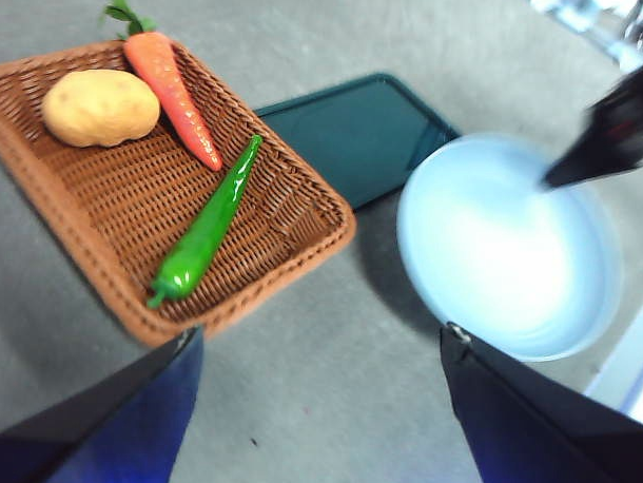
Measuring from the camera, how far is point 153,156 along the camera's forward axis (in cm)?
44.5

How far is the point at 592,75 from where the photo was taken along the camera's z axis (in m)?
0.800

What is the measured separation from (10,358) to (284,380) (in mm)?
188

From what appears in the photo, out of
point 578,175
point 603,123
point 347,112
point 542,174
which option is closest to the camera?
point 603,123

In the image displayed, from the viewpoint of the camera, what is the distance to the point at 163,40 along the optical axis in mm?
440

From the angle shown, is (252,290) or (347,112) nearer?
(252,290)

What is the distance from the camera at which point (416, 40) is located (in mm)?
720

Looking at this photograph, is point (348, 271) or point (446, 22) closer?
point (348, 271)

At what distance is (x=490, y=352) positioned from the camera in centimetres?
10.9

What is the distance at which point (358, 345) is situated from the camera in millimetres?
396

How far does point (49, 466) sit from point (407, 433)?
333 millimetres

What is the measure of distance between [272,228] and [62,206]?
0.166 m

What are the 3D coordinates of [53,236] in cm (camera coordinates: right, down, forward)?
(-21.3, -0.4, 38.4)

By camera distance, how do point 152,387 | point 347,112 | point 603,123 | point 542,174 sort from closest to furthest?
point 152,387 < point 603,123 < point 542,174 < point 347,112

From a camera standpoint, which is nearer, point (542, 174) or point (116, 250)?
point (116, 250)

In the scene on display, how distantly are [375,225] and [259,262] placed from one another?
0.132 m

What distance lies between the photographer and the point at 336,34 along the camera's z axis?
0.672 m

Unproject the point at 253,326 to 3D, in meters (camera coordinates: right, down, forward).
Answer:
(-0.054, 0.068, 0.383)

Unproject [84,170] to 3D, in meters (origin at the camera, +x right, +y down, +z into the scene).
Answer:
(-0.203, -0.061, 0.414)

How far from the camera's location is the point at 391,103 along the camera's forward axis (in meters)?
0.599

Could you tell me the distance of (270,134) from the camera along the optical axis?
0.427 m

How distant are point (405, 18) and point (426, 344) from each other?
1.820 ft

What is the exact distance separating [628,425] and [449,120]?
0.583 metres
